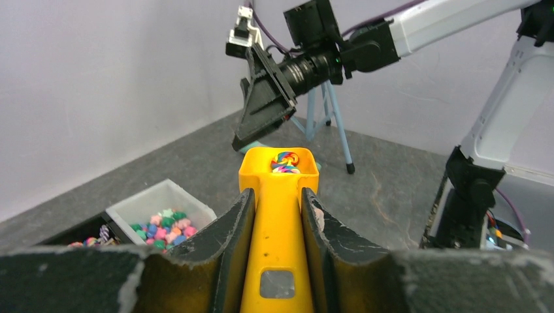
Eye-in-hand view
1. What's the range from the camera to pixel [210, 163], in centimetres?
74.4
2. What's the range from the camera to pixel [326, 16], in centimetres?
39.4
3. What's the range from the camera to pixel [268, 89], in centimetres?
37.8
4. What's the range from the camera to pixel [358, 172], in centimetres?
70.8
